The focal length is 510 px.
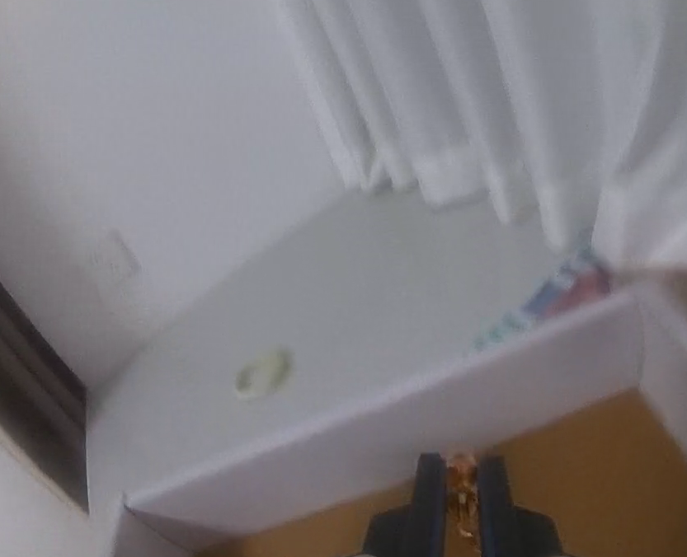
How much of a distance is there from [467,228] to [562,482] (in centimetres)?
42.5

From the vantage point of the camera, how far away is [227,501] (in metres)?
0.385

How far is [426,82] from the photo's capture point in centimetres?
64.4

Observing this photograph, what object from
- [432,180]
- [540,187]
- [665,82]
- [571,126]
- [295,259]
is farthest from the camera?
[295,259]

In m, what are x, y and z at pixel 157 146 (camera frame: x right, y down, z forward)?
(-0.332, -0.231, 0.823)

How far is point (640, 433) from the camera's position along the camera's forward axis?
31.5 cm

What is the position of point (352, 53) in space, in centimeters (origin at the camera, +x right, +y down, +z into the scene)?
(-0.1, -35.0, 73.6)

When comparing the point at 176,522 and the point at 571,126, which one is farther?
the point at 571,126

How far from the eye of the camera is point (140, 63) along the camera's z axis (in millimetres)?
763

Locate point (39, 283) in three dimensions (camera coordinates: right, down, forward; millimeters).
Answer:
(-555, -6, 794)

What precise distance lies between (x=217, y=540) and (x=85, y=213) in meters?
0.617

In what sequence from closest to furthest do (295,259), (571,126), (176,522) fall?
(176,522), (571,126), (295,259)

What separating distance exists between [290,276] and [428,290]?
276mm

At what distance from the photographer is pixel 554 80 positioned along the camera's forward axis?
439 mm

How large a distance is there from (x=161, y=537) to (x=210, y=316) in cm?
46.5

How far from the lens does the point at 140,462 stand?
61.0cm

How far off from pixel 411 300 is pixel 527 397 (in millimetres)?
274

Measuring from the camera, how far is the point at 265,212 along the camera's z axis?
0.945 m

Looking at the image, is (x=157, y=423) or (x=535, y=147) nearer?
(x=535, y=147)

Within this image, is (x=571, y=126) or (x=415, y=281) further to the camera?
(x=415, y=281)

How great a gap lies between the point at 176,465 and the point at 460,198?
0.545m

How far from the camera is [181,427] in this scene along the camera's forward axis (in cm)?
62.3

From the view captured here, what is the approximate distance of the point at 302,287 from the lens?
0.763m
